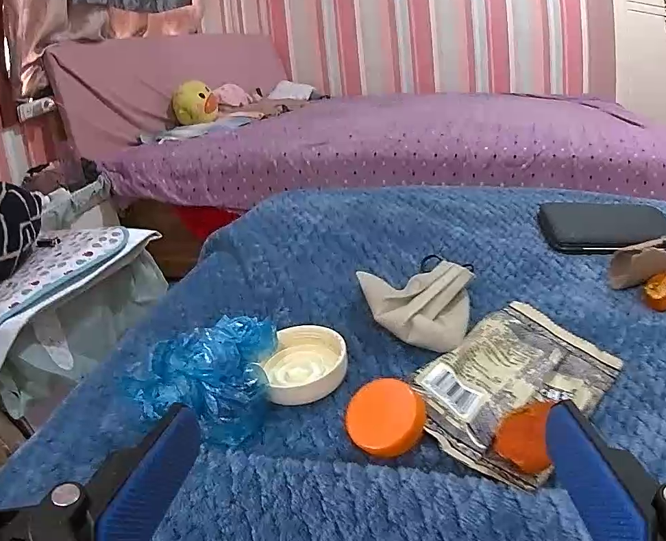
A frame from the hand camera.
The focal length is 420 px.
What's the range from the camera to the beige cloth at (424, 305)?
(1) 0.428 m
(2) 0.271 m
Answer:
(2)
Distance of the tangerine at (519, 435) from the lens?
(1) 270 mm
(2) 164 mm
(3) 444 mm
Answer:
(2)
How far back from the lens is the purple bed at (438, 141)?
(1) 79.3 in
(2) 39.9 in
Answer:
(2)
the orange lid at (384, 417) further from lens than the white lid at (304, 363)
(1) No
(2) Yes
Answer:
(1)
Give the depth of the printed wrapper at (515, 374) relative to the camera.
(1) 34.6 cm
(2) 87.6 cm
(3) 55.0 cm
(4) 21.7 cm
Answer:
(4)
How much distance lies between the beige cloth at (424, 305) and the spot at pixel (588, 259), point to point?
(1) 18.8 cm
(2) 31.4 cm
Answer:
(1)
